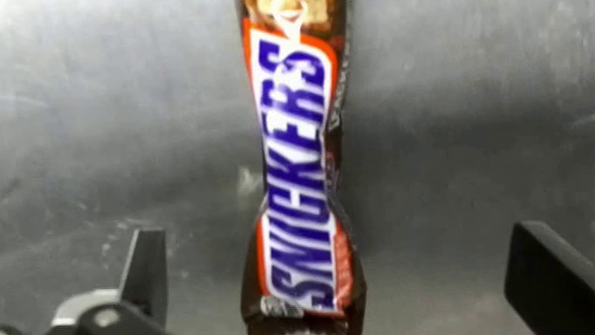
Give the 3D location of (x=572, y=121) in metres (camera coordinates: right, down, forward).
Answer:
(0.079, -0.013, 0.197)

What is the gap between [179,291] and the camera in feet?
0.672

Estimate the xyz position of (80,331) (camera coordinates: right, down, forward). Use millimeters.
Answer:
(-37, 28, 105)

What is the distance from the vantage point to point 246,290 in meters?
0.186

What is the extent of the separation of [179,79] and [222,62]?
0.014 meters

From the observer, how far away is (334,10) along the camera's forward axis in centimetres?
16.4

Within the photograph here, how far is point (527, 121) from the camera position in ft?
0.643

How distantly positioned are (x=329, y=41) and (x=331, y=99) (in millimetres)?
15

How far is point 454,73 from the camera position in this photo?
192 mm

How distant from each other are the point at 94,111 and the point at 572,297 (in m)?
0.134

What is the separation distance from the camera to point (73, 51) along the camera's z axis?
183 millimetres

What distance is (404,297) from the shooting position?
0.687 ft

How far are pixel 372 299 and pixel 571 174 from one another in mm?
70

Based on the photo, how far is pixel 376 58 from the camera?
189 millimetres

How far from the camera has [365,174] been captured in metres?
0.198

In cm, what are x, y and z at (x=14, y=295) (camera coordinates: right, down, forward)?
(-9.4, 4.2, 20.1)

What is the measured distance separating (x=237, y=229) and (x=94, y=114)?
0.057 metres

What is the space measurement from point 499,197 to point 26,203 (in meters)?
0.146
